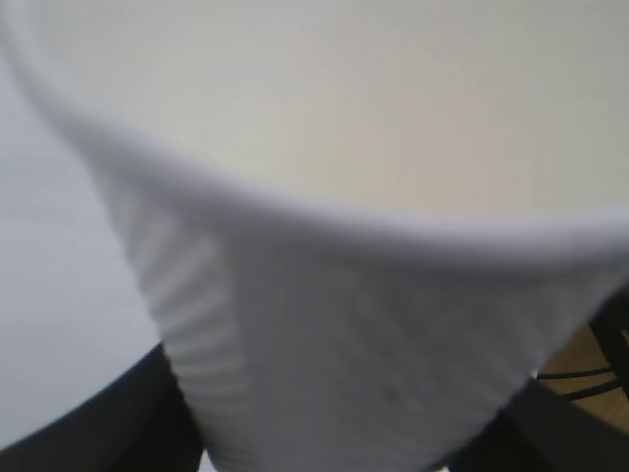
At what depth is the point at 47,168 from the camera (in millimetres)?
392

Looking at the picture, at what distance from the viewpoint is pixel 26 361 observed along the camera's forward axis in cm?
26.3

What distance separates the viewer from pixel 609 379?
293 mm

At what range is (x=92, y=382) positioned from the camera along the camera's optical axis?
260 mm

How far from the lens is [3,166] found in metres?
0.390

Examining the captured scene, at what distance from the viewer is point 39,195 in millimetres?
369

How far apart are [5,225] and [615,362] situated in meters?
0.413

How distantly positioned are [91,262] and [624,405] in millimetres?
340

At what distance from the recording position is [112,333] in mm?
283

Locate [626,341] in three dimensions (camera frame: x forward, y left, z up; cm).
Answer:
(29.3, -18.7, -7.3)

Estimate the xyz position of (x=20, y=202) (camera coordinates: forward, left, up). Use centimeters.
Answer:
(36.3, 21.9, 1.3)

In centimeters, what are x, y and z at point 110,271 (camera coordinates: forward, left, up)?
(32.0, 13.4, -3.4)

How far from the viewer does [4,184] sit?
0.375 meters

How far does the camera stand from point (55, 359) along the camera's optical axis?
0.876 feet
